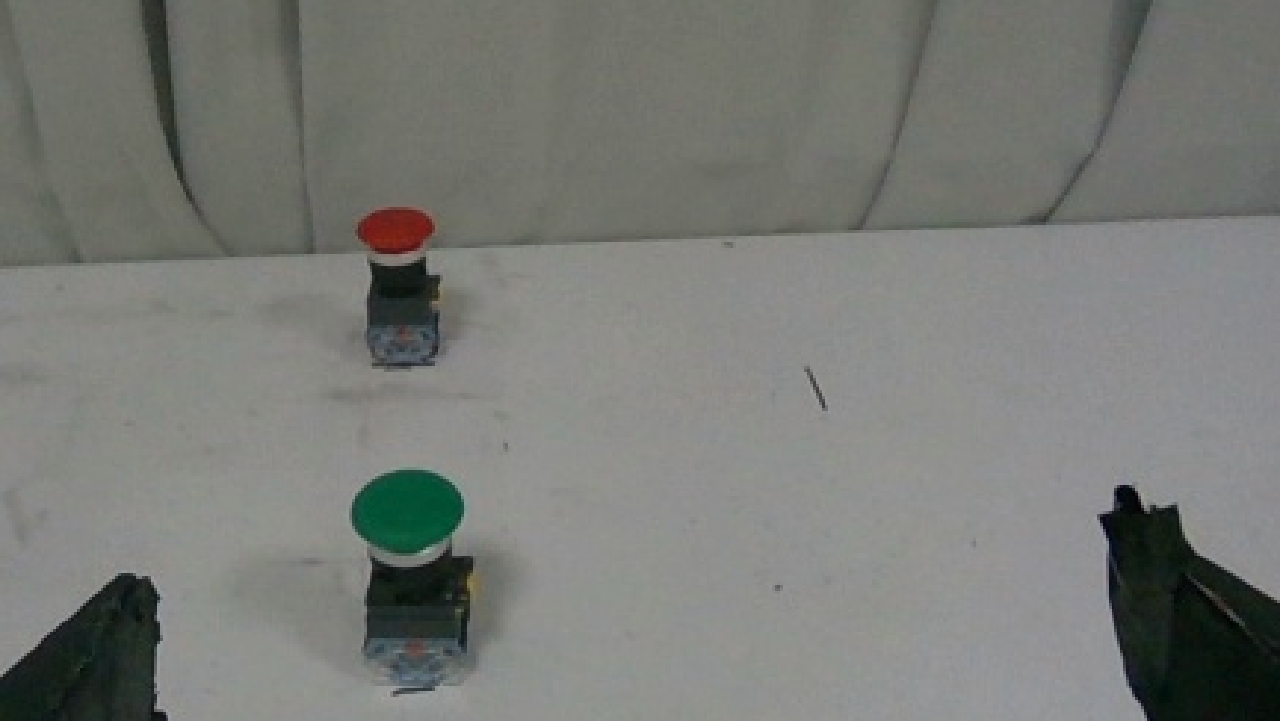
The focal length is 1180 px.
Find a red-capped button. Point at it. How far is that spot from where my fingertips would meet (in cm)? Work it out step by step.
Where the fingertips would meet: at (588, 580), depth ≈ 10.0 cm
Red-capped button: at (391, 229), depth ≈ 58.2 cm
Ahead = object depth - fingertip depth = 58.2 - 10.0 = 48.2 cm
Right of the fingertips ≈ -5.9 cm
Down from the fingertips ≈ -6.5 cm
Straight-line distance = sqrt(ahead^2 + right^2 + down^2) = sqrt(48.2^2 + (-5.9)^2 + (-6.5)^2) = 49.0 cm
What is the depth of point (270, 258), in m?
0.72
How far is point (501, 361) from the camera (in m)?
0.61
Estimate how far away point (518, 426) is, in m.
0.56
